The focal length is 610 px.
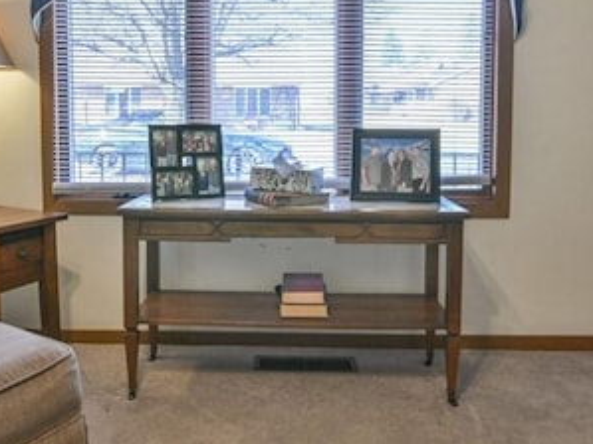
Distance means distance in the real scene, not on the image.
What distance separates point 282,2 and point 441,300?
142 centimetres

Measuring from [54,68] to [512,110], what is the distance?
1.94 metres

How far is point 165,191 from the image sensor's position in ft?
7.55

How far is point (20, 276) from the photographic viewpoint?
2.22 metres

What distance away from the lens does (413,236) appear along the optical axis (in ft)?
6.98

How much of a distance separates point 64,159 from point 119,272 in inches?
21.7

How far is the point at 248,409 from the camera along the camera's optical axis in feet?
7.12

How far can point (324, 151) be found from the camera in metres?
2.63

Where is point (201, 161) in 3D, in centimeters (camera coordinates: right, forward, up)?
(-37, 234, 24)

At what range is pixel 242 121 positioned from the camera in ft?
8.51

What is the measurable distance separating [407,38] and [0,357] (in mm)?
1957

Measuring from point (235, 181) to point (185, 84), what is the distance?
47cm

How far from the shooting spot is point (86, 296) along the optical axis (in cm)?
269

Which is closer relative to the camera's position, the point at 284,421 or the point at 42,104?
the point at 284,421

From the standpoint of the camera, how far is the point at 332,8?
8.24ft

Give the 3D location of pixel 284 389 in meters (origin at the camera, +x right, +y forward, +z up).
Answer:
(-0.05, 2.31, -0.60)

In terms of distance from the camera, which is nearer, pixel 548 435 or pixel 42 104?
pixel 548 435

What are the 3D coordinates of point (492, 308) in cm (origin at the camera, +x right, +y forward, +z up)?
(83, 269, -35)

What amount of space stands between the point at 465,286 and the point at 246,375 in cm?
100

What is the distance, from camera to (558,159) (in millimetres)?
2565

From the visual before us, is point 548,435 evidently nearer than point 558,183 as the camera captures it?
Yes
